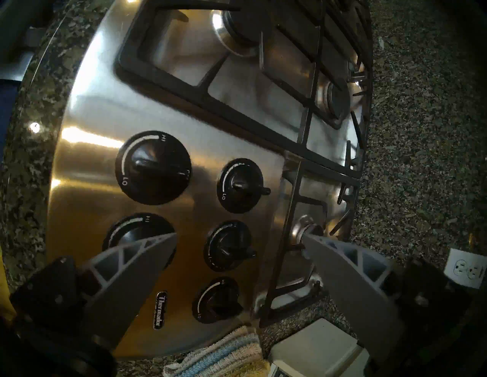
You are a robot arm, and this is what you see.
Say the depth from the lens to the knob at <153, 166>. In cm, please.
14.3 cm.
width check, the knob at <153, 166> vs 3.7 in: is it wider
No.
